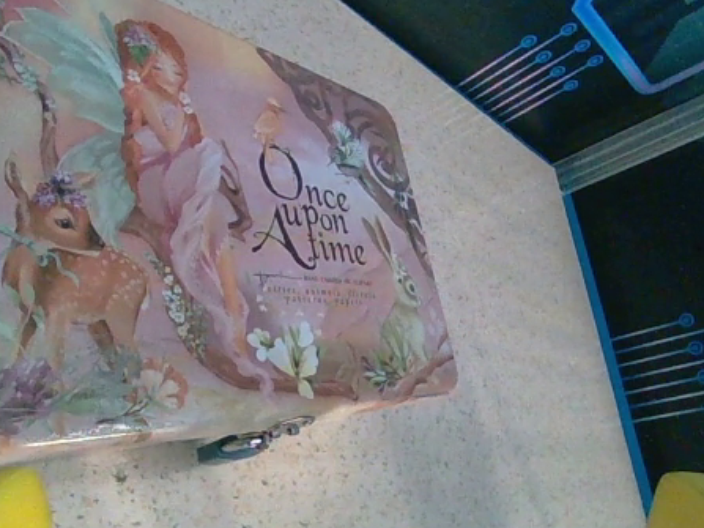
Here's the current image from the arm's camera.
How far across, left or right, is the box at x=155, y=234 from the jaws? 6.9 centimeters to the left
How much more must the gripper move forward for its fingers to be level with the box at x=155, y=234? around 13.2 centimeters
